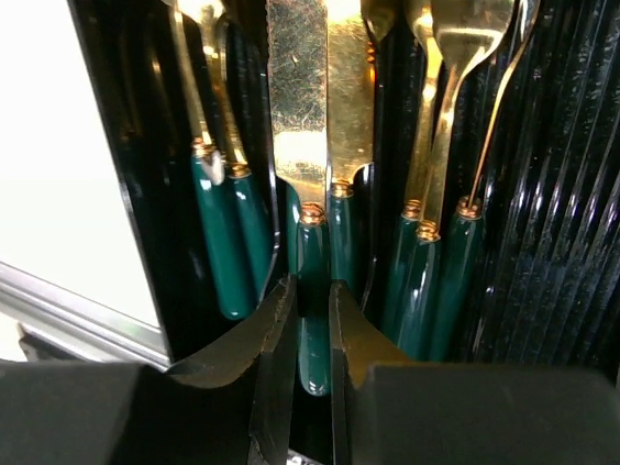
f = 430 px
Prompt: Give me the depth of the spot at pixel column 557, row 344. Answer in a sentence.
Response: It's 152 mm away.

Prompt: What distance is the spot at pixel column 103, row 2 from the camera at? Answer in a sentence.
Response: The depth is 133 mm.

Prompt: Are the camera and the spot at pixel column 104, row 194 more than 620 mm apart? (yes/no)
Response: No

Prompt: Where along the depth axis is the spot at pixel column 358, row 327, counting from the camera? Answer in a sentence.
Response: It's roughly 97 mm from the lens.

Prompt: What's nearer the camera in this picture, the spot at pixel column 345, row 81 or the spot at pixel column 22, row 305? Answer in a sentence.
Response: The spot at pixel column 345, row 81 sits closer.

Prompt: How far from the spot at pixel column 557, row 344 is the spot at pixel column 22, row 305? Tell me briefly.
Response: About 424 mm apart.

